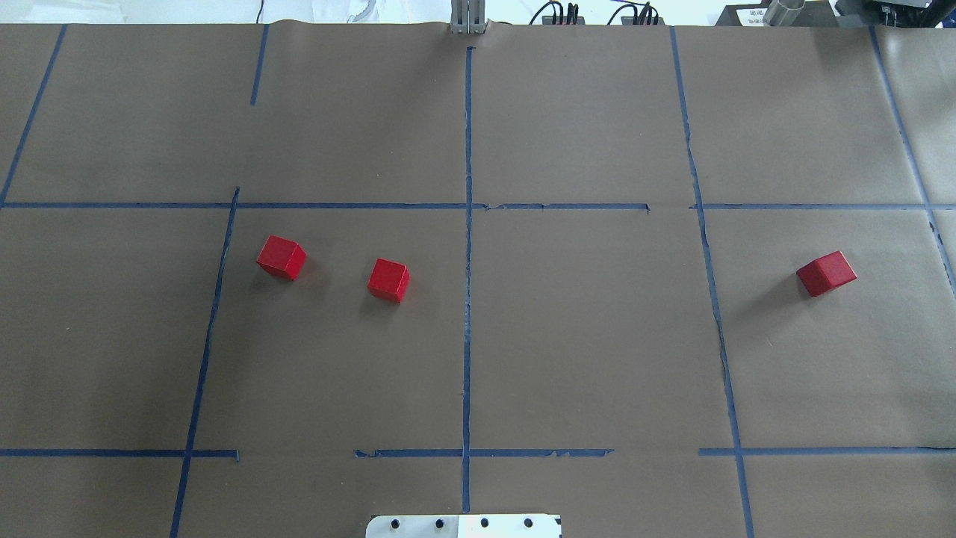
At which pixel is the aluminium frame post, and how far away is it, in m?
(467, 16), 0.992 m
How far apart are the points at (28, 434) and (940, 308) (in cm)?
140.9
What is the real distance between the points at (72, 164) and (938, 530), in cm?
148.0
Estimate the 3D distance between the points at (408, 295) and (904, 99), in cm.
99.0
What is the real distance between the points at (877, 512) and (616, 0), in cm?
108.5
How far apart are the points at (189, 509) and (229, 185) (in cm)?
51.1
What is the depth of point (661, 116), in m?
0.97
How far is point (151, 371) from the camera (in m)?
0.79
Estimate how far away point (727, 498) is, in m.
0.74
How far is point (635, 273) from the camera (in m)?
0.86
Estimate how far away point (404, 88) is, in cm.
98.1
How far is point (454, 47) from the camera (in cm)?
101.9
